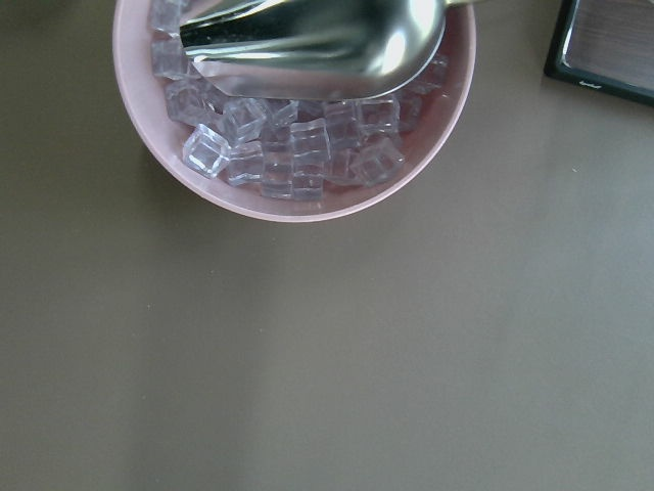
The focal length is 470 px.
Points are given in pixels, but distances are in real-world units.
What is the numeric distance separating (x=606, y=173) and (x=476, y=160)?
100 millimetres

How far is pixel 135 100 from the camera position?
262mm

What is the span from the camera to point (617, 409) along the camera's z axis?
36.1 centimetres

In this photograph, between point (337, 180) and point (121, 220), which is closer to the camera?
point (337, 180)

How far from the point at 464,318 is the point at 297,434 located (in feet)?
0.50

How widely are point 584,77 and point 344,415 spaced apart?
0.31 meters

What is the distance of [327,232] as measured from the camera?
0.36 metres

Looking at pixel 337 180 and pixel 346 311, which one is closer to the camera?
pixel 337 180

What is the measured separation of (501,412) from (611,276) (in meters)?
0.13

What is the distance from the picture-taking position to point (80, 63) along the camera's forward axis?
0.35 m

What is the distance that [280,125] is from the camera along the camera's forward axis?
29.9cm

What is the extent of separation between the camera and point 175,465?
1.170 feet

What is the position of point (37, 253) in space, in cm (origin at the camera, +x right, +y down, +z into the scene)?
(-21.7, 0.7, 35.2)

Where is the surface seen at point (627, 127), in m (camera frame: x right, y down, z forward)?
(0.228, -0.089, 0.358)

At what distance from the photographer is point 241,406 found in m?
0.36

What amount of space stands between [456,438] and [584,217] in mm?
194

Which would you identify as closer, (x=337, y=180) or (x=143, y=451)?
(x=337, y=180)

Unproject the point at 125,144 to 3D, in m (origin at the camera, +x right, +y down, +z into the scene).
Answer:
(-0.151, -0.074, 0.352)

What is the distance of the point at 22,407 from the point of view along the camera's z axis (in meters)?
0.35

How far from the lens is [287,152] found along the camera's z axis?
302 mm

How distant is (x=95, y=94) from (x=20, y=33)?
0.236 ft
